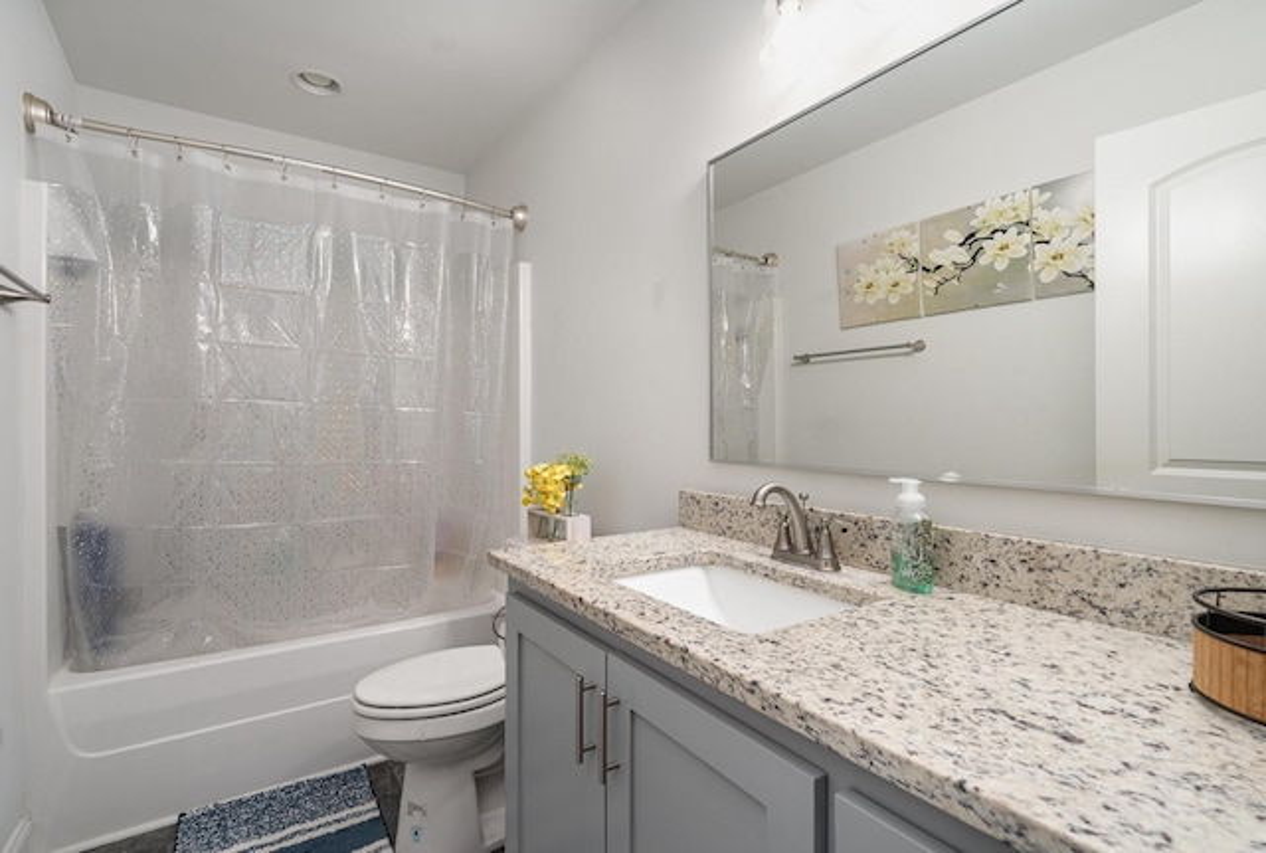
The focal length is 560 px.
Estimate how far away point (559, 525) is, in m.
1.732
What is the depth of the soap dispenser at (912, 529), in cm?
94.0
